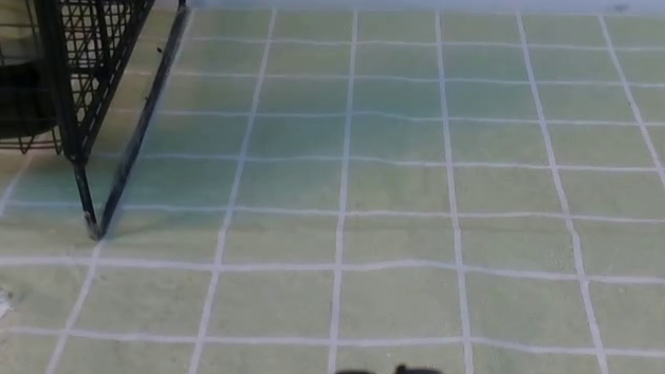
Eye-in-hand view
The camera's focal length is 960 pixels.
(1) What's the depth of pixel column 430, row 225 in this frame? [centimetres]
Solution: Roughly 41.2 centimetres.
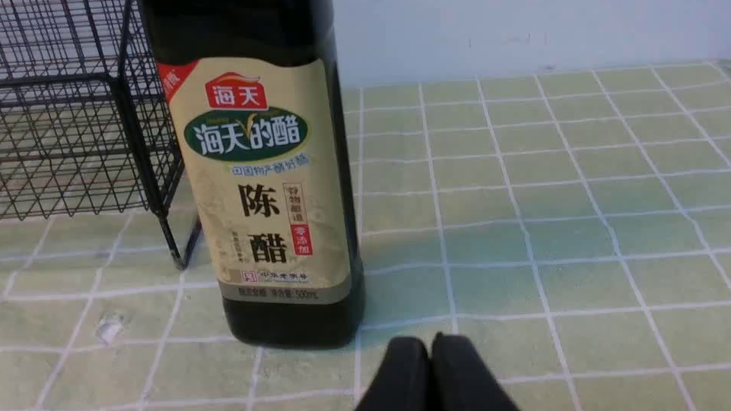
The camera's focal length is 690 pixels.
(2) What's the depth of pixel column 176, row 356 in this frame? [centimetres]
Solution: Roughly 34.9 centimetres.
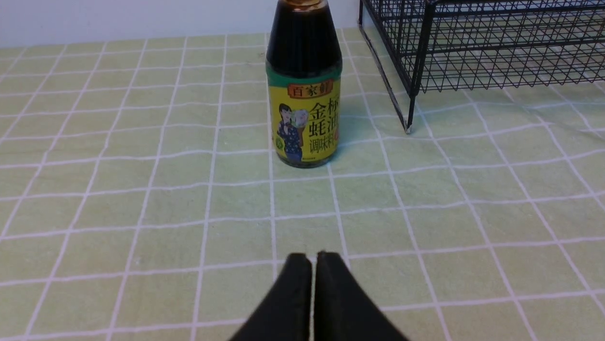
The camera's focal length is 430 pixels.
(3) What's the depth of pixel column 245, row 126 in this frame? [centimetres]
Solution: Roughly 41.5 centimetres.
